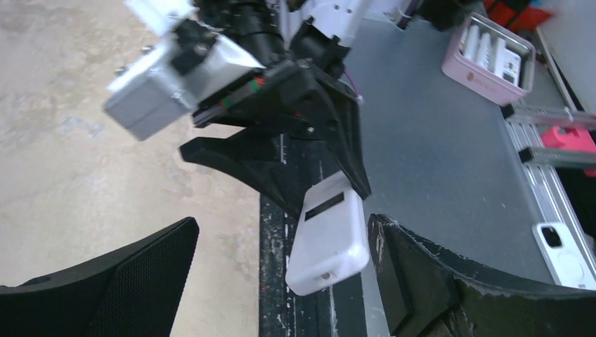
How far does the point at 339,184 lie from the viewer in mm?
255

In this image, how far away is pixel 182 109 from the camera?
138 millimetres

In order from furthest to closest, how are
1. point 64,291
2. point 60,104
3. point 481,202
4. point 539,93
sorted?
point 539,93 → point 481,202 → point 60,104 → point 64,291

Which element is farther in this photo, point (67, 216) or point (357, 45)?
point (357, 45)

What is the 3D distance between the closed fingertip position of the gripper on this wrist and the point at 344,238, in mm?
47

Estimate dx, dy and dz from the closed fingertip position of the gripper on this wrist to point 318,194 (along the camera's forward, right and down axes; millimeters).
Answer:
(120, 21, -4)

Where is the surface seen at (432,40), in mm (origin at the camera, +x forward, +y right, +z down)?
(748, 324, -327)

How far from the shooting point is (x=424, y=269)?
0.088m

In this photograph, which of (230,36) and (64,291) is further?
(230,36)

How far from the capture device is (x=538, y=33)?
2.443 meters

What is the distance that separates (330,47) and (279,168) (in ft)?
0.812

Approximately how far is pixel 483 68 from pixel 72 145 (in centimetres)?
78.0

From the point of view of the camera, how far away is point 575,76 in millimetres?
2220

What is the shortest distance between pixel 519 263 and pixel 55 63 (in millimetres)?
850

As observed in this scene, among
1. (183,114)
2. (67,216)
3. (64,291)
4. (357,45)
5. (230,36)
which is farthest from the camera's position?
(357,45)

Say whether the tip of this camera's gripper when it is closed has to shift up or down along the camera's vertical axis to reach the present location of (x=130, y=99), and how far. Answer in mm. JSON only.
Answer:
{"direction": "up", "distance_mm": 56}

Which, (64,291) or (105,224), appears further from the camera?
(105,224)

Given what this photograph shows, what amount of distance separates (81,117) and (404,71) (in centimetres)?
61.9

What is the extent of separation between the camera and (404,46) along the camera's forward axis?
0.710 metres

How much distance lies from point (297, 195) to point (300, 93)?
0.119 metres

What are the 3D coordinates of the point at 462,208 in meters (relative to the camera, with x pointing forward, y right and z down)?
(0.547, 0.292, 0.067)

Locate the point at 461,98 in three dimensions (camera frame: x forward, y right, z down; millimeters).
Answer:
(678, 359, -164)

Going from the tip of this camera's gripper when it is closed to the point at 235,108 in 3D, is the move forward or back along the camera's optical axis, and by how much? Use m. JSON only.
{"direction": "forward", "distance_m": 0.036}

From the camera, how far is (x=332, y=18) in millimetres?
410

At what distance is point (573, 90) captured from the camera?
2.241 m

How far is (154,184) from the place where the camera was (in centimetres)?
43.3

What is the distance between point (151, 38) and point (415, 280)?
615 mm
